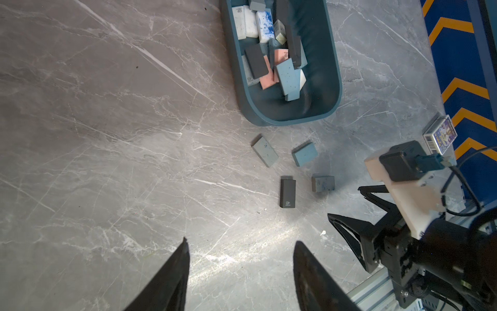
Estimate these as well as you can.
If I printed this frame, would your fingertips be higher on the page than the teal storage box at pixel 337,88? No.
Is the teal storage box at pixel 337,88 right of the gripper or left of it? Right.
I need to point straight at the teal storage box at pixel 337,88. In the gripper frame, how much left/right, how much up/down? 14.9 cm to the right and 4.9 cm up.
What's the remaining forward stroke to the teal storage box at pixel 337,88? 22.3 cm.
